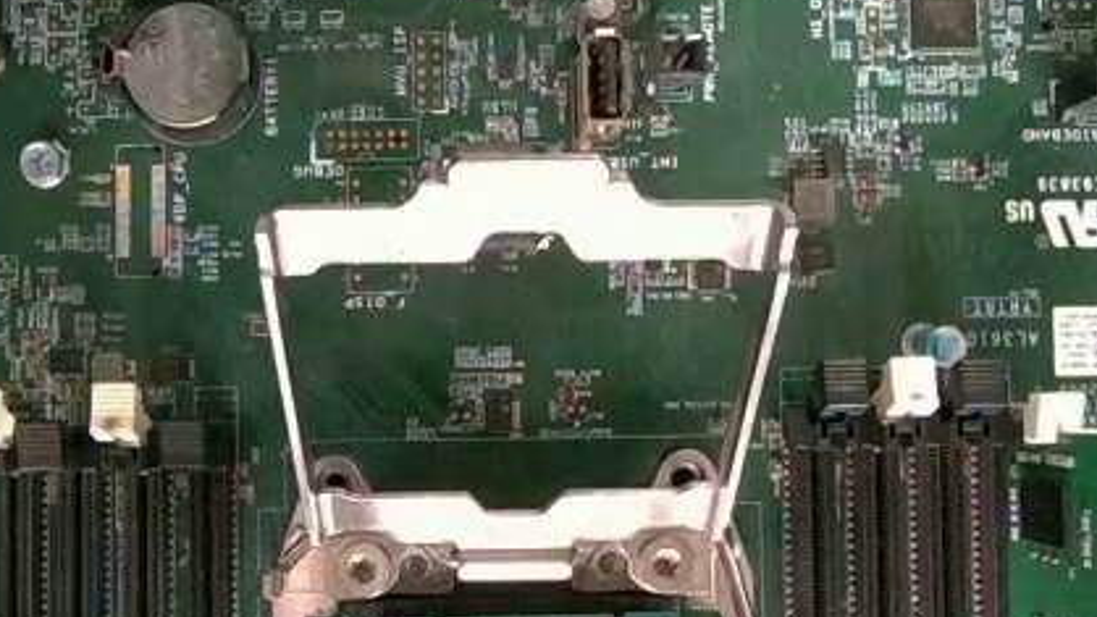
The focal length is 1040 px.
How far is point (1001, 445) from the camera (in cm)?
15.8
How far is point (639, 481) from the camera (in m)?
0.166
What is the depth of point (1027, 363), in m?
0.167
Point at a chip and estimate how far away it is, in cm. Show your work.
Location: (943, 3)
Opposite edges: (909, 17), (977, 17)
Apparent span = 977 - 909 = 68 px
Real span ~ 1.1 cm
Distance = focal length * real span / apparent span = 1040 * 1.1 / 68 = 16.8 cm
